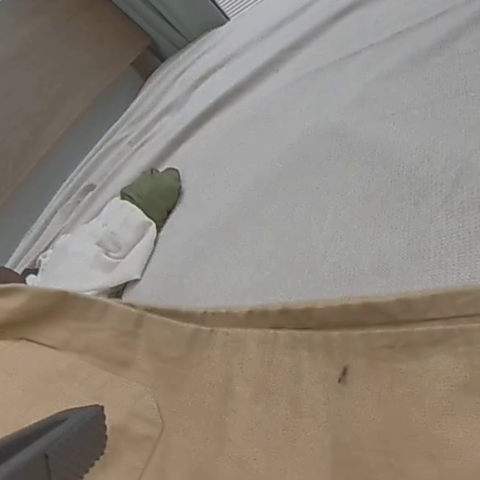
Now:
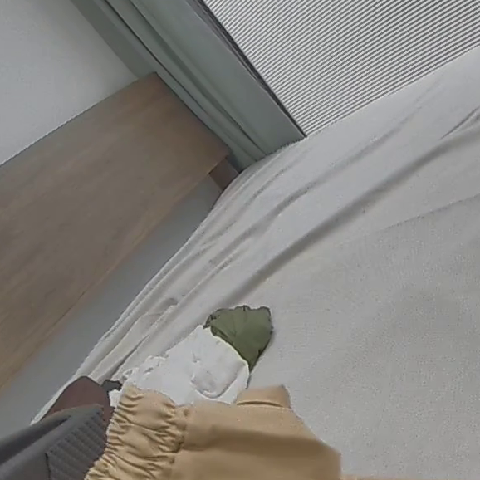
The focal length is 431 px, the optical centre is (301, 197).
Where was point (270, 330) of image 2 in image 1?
[178, 189]
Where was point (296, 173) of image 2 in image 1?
[216, 51]
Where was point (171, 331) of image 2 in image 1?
[88, 212]
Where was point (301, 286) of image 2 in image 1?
[212, 145]
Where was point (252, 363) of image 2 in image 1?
[159, 223]
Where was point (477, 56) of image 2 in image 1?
out of view
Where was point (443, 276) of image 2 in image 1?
[348, 111]
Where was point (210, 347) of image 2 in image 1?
[117, 211]
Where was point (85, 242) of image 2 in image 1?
[3, 140]
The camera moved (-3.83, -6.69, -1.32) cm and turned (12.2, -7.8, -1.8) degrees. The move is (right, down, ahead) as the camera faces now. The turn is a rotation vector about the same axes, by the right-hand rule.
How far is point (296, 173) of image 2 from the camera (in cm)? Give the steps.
Same point in image 1: (216, 51)
Lens distortion: too large to triangulate
Estimated depth ~ 101.0 cm
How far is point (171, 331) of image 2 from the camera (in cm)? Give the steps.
Same point in image 1: (88, 212)
Lens distortion: too large to triangulate
Estimated depth ~ 70.0 cm
